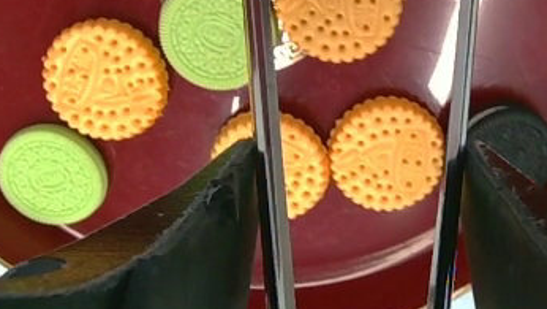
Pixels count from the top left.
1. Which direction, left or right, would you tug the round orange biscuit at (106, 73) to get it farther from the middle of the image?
left
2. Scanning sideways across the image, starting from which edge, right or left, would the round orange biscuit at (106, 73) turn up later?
right
